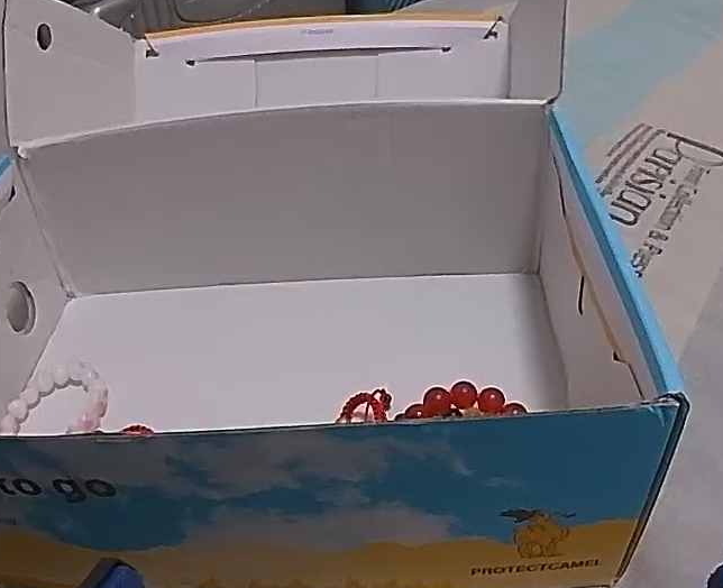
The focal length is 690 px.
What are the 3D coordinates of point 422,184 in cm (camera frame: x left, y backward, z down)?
(-3.6, -40.8, -6.5)

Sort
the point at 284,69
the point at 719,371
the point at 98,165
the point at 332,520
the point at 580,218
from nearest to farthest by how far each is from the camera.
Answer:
the point at 332,520
the point at 580,218
the point at 719,371
the point at 98,165
the point at 284,69

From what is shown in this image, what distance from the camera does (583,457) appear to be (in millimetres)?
208

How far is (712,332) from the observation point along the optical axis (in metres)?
0.381

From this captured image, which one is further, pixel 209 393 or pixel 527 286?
pixel 527 286

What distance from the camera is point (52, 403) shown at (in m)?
0.385

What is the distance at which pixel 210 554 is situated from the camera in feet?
0.836

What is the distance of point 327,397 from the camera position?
0.369 meters

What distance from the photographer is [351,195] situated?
0.415 m

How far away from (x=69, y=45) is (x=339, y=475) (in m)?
0.423

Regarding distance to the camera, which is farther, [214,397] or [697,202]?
[697,202]

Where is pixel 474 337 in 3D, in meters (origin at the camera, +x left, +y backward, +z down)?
(-0.065, -0.396, 0.025)

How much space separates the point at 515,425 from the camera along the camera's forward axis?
0.200 meters

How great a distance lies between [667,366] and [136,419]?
28.2cm

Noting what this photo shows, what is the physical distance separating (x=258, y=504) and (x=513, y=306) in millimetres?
234

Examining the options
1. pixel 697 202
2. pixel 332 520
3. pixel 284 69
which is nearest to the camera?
pixel 332 520

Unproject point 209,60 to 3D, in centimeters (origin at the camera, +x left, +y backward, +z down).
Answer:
(14.2, -60.6, -21.7)

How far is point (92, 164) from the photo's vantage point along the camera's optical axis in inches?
15.98

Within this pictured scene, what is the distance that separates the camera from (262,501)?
228 mm

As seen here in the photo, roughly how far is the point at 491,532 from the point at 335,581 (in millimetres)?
72

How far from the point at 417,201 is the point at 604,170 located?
0.228 metres

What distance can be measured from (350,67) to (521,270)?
27.3 cm
